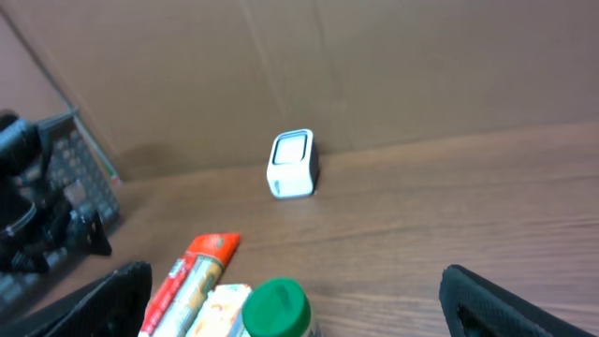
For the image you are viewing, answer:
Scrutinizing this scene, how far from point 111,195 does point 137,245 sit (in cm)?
16.9

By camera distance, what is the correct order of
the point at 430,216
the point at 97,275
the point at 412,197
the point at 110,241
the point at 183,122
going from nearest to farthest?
the point at 430,216
the point at 412,197
the point at 97,275
the point at 110,241
the point at 183,122

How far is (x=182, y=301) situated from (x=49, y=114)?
884 millimetres

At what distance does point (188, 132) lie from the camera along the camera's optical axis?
2.703ft

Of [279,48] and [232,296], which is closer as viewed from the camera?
[232,296]

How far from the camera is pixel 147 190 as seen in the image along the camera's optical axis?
88.7 cm

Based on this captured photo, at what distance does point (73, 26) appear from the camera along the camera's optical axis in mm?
756

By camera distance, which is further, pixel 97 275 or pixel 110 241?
pixel 110 241

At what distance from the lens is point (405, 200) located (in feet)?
1.605

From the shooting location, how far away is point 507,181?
454 mm

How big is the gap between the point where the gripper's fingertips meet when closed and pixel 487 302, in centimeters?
5.1

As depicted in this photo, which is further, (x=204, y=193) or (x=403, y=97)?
(x=204, y=193)

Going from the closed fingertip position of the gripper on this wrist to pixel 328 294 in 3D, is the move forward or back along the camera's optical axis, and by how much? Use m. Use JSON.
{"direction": "forward", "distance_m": 0.291}

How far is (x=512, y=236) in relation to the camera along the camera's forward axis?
0.371 m

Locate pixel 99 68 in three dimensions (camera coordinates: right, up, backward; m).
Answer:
(-0.526, 0.263, -0.803)

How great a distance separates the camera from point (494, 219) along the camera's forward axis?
1.319 feet

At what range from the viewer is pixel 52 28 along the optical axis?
0.782 meters

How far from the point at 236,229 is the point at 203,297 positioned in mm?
158

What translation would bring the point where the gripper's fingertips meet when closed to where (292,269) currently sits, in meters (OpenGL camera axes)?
(-0.006, -0.114, -0.348)

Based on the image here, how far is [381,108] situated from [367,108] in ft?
0.093

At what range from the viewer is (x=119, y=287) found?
80 mm

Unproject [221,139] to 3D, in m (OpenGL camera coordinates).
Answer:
(-0.198, 0.074, -0.799)

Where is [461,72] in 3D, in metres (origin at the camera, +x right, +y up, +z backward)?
(0.295, 0.169, -0.539)

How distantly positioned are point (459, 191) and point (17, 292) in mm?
778

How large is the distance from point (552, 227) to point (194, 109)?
0.737 metres

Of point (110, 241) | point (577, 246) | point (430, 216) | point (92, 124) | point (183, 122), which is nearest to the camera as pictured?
point (577, 246)

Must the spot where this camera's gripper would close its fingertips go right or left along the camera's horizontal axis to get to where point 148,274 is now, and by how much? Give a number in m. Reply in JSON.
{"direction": "left", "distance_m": 0.047}
